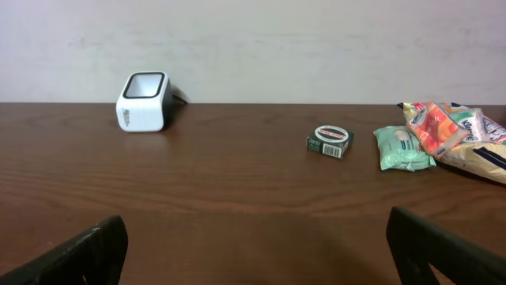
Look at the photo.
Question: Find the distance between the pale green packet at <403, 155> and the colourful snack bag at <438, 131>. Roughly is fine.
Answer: I'd say 6 centimeters.

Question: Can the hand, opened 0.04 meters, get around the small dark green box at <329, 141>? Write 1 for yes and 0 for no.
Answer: 0

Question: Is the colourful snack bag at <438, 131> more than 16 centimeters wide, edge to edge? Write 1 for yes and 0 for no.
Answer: 0

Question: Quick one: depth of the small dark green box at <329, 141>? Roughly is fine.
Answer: Roughly 43 centimeters.

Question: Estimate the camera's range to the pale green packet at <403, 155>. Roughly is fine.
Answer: About 38 centimeters.

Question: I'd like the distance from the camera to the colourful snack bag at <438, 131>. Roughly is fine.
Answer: About 36 centimeters from the camera.

